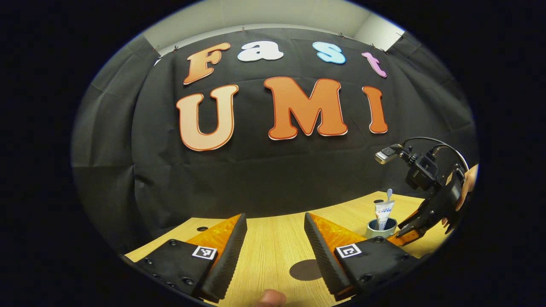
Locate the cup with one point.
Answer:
(381,229)

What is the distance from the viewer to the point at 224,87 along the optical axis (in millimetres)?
506

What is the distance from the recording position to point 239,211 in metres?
0.587

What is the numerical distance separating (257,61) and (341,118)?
1.709ft

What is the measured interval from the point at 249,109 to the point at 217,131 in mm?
171

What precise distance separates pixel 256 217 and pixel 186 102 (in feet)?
2.351

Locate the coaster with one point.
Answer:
(305, 269)

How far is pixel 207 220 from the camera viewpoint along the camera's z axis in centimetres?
56.3

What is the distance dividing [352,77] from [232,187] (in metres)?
0.898

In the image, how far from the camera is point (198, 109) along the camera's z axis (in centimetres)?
50.8

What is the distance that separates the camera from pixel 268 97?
0.532m

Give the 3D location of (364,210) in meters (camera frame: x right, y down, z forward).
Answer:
(0.439, 0.293, 0.500)

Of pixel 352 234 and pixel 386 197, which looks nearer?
pixel 352 234

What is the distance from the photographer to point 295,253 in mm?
313

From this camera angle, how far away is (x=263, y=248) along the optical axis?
1.164 ft

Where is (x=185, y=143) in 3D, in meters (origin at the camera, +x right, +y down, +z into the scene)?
(-0.393, -0.069, 0.514)

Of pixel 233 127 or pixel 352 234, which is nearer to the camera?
pixel 352 234

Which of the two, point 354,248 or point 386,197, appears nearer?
point 354,248

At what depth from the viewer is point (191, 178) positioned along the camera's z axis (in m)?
0.536
